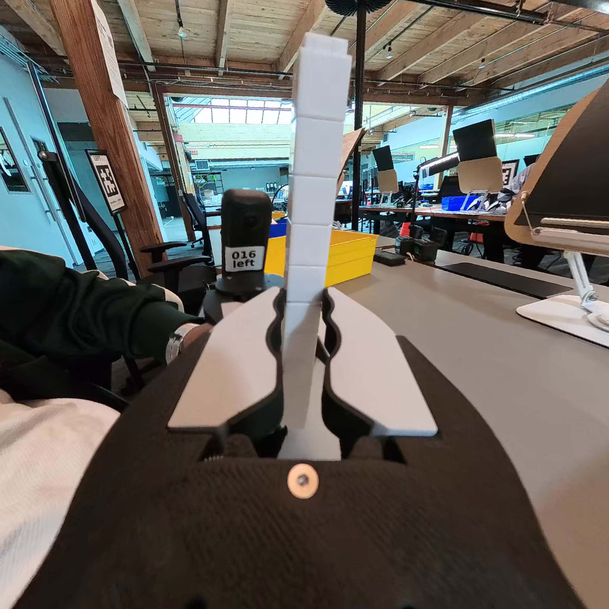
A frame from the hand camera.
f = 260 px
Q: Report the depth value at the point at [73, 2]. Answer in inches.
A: 48.2 in.
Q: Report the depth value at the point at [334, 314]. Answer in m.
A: 0.106 m.
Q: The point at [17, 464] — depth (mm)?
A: 180 mm.
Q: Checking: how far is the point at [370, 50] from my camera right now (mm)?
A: 4718 mm.
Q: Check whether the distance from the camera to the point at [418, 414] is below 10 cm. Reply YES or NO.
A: YES.
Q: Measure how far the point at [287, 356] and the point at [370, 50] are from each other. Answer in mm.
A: 6682 mm.
